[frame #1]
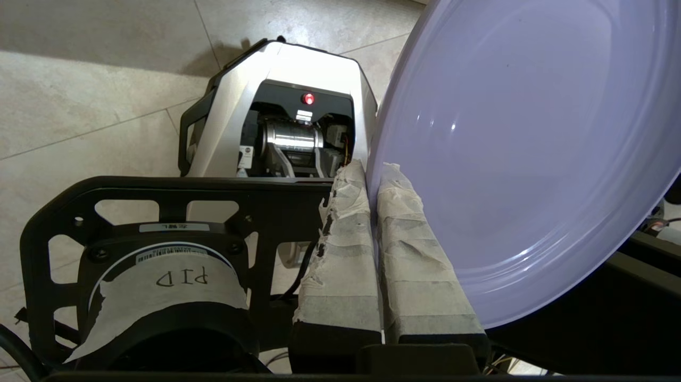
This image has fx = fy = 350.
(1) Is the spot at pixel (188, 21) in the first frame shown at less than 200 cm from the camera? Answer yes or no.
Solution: Yes
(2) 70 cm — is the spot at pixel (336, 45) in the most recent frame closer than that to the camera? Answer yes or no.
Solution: No
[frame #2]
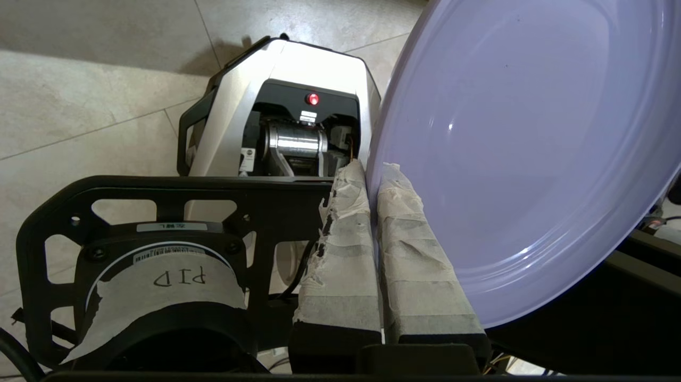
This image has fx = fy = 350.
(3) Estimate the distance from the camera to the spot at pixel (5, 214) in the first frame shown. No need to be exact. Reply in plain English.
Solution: Roughly 91 cm from the viewpoint.
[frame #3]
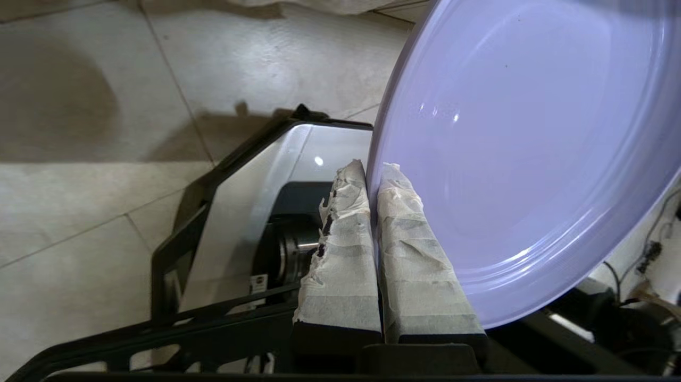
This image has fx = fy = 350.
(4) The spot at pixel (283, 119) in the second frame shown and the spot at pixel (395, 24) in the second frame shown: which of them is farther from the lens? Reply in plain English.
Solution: The more distant is the spot at pixel (395, 24) in the second frame shown.
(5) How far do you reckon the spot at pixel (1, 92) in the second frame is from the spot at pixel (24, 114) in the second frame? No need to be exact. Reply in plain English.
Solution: Somewhere around 6 cm.
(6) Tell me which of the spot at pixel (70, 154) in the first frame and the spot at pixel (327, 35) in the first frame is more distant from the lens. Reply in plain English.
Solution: That would be the spot at pixel (327, 35) in the first frame.
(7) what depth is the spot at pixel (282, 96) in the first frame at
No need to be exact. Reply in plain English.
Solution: Somewhere near 85 cm.
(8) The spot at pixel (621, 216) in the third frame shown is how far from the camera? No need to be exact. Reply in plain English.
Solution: Roughly 19 cm from the viewpoint.
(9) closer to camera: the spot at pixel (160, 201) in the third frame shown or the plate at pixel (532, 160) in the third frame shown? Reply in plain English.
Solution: That would be the plate at pixel (532, 160) in the third frame shown.
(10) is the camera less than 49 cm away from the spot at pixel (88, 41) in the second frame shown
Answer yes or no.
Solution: No
